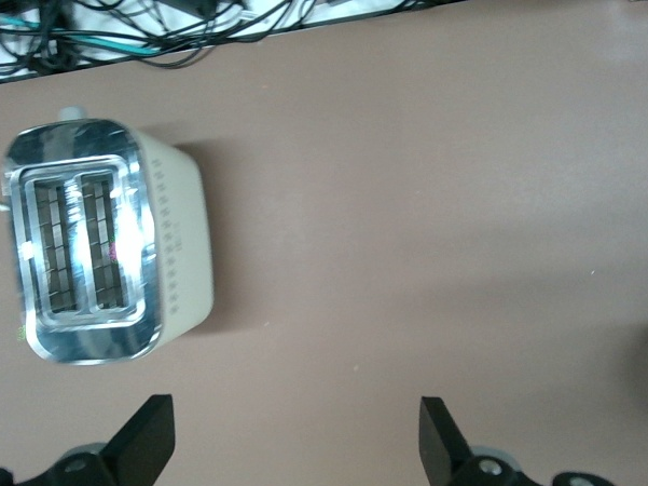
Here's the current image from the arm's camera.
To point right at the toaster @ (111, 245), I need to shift 221 millimetres to the left and 56 millimetres up.
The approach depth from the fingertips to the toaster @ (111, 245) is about 295 millimetres.
